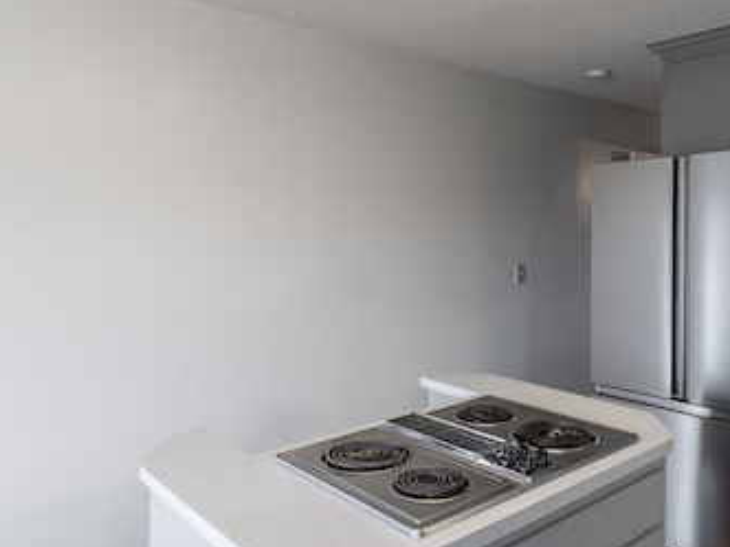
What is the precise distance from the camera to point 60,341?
2490 millimetres

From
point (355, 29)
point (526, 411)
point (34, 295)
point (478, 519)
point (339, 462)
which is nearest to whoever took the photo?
point (478, 519)

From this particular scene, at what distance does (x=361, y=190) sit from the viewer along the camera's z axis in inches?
127

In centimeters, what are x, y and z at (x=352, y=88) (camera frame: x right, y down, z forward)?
(-4, -89, 319)

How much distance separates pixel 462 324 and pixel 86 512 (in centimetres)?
201

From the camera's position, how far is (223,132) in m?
2.80

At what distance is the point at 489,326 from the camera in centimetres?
380

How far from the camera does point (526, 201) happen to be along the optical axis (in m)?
4.01

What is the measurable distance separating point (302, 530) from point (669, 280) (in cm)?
212

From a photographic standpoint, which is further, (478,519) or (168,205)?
(168,205)

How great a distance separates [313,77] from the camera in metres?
3.05

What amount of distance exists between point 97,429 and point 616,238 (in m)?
2.29

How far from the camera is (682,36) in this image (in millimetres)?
2866

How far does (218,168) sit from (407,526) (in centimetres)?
199

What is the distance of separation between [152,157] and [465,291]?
1.81m

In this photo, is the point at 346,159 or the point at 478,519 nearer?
the point at 478,519

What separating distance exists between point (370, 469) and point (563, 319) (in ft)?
10.3

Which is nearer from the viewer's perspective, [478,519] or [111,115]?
[478,519]

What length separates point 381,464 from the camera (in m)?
1.44

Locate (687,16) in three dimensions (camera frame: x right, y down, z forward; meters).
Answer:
(1.37, -1.09, 2.60)

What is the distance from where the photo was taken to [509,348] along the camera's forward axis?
3.92m

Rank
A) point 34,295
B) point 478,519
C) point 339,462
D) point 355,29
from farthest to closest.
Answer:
point 355,29 > point 34,295 > point 339,462 > point 478,519

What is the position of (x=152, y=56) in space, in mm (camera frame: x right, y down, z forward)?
(-795, -834, 2631)
